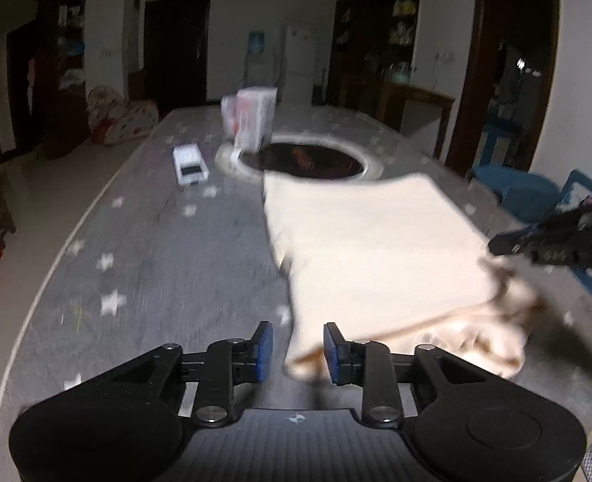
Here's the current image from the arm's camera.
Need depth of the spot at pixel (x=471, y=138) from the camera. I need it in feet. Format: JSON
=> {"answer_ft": 7.3}
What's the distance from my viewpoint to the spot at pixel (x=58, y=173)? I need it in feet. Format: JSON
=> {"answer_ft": 7.1}
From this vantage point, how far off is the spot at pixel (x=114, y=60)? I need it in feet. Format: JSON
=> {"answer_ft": 9.2}
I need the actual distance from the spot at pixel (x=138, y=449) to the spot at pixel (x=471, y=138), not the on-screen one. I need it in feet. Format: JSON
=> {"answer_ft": 9.5}
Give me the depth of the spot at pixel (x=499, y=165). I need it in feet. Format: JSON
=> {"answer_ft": 9.1}
